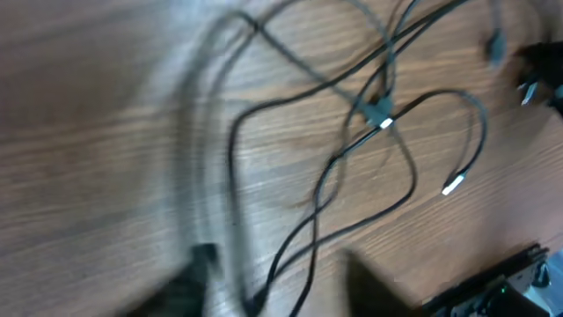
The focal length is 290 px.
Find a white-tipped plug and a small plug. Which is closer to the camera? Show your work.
White-tipped plug: at (450, 185), depth ≈ 35.9 cm
Small plug: at (495, 49), depth ≈ 30.7 cm
Compare the depths: 30.7 < 35.9
Answer: small plug
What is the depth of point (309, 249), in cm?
30.5
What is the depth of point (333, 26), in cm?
22.9
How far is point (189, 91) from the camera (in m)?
0.204
